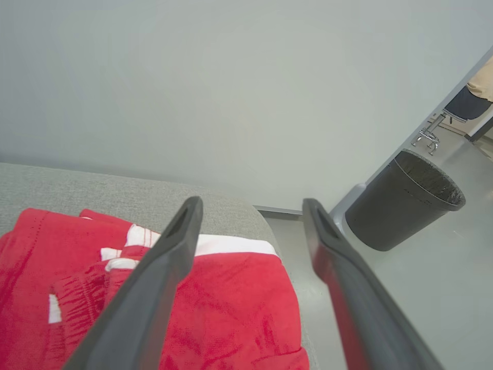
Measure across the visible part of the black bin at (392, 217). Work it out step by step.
Real span ~ 40.1 cm
Edges: (366, 244), (441, 169)
Span in pixels = sqrt((441 - 366)**2 + (244 - 169)**2) = 106 px
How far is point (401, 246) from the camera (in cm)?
106.3
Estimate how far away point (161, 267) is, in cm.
7.5
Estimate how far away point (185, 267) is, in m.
0.088
